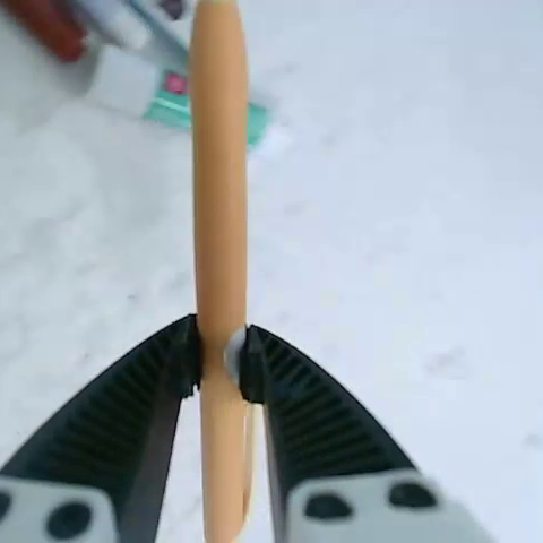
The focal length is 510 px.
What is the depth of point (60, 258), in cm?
21.5
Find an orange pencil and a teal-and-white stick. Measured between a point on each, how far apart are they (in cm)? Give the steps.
Orange pencil: at (220, 182), depth ≈ 11.7 cm
Teal-and-white stick: at (171, 95), depth ≈ 21.2 cm
Gap across the image ≈ 5.8 cm
Depth gap = 21.2 − 11.7 = 9.5 cm
Total distance = √(gap across the image² + depth gap²) = √(5.8² + 9.5²) = 11.1 cm
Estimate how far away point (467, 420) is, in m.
0.35
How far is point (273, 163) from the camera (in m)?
0.26
